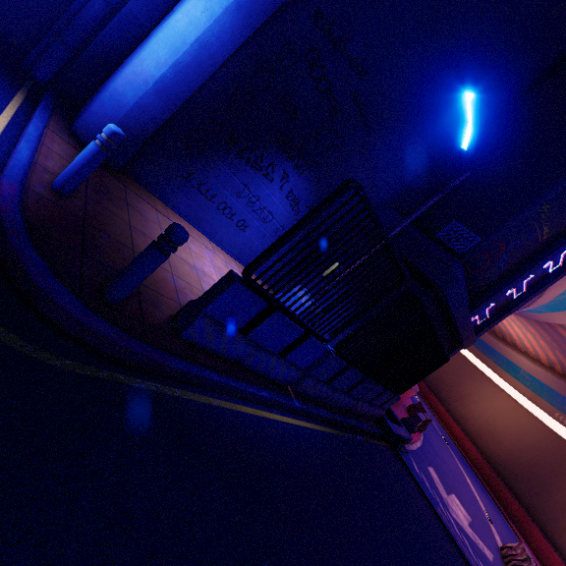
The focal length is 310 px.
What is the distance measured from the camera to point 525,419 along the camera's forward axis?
30.9 metres

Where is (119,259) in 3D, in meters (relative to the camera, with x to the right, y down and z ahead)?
(-2.05, -0.29, 3.94)

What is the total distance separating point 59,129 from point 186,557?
6.09m

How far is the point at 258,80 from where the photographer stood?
6.13 metres

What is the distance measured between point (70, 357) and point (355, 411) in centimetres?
681

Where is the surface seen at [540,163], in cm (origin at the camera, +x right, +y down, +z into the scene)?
(647, -300, 784)

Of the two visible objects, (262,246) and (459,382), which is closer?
(262,246)

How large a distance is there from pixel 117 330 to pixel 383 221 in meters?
7.48

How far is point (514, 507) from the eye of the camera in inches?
962

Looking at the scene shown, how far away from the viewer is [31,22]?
615cm

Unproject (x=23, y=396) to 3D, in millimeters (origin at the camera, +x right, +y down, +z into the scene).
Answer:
(-1784, 778, 2171)

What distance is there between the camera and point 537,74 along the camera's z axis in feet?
28.9

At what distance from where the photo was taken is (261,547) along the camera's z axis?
2.97 m

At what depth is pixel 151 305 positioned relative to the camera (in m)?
3.85

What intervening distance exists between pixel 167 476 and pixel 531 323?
110 ft

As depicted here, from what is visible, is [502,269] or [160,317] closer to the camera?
[160,317]

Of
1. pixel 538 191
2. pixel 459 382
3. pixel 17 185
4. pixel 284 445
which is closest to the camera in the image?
pixel 17 185

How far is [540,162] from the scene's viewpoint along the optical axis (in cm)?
785

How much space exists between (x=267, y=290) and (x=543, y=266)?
34.4 feet

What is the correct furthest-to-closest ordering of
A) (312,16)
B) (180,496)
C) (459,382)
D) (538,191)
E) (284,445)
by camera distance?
(459,382)
(538,191)
(312,16)
(284,445)
(180,496)

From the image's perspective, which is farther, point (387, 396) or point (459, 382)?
point (459, 382)

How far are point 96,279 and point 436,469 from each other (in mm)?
15544

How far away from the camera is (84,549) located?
1.88 metres
